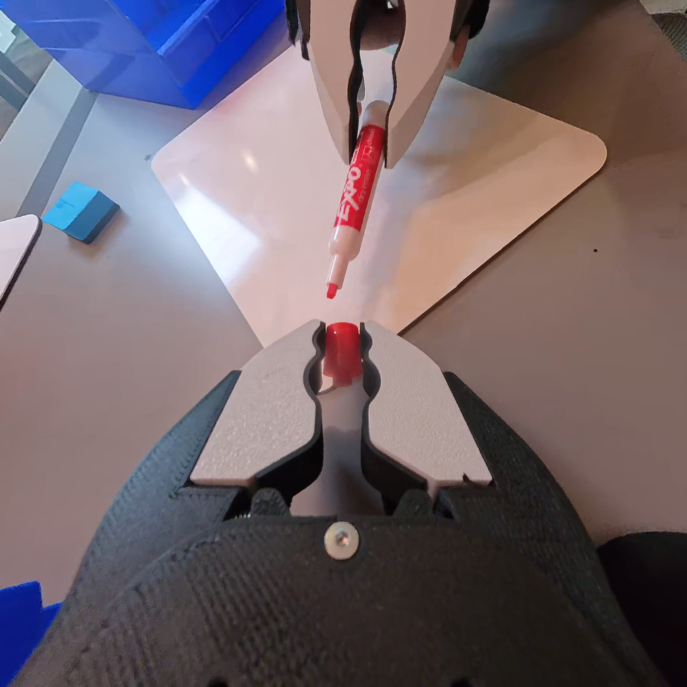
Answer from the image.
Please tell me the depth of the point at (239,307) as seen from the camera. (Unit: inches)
That's 7.8 inches.
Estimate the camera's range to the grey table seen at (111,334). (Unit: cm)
22.3 centimetres, roughly.
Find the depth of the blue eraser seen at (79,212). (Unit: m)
0.261 metres or so.
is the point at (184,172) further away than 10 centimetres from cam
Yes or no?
yes
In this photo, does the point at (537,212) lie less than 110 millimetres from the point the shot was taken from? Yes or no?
no
